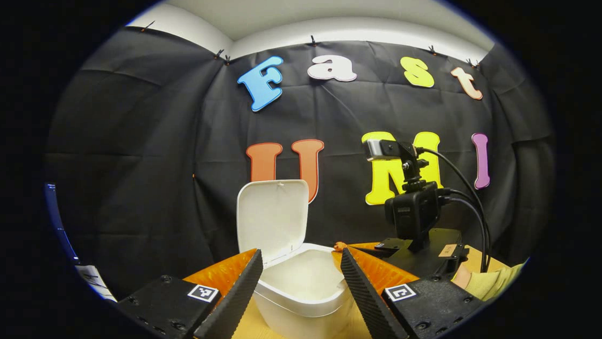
Guess how far the point at (223,191) is from the lens. Use cm.

64.2

What's the camera's distance to the point at (250,204) (cm)?

26.5

Looking at this photo, is the point at (389,62) farther from the camera than the point at (267,183)?

Yes.

Need depth of the point at (202,119) from the camera. Use cm.

69.3

the depth at the point at (264,186) (cm)?

28.5

What is the true 3D distance from the point at (223,191) to the point at (389,62) (cm)?

104.0

How far back from the lens is the point at (175,173) (cm)?

56.7

Using depth, how far is the point at (264,186) from the point at (250,204) (cm)?

4.2

